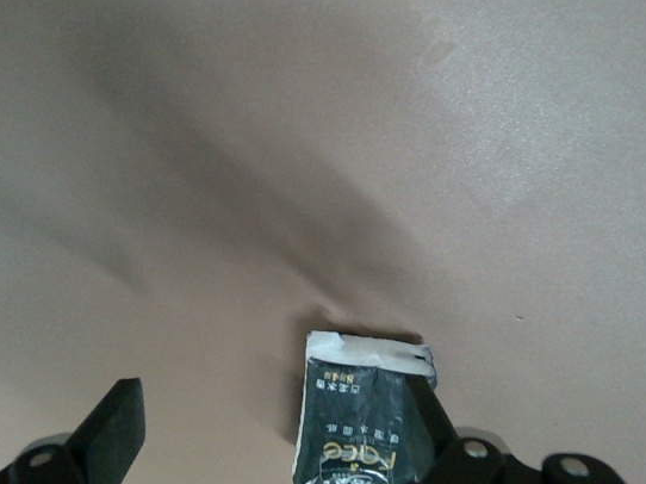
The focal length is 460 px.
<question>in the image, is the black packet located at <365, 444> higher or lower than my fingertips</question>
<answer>lower</answer>
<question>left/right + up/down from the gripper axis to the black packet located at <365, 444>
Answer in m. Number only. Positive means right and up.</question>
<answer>0.037, -0.037</answer>
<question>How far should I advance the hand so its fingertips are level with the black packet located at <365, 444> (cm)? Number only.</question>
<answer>2.2</answer>
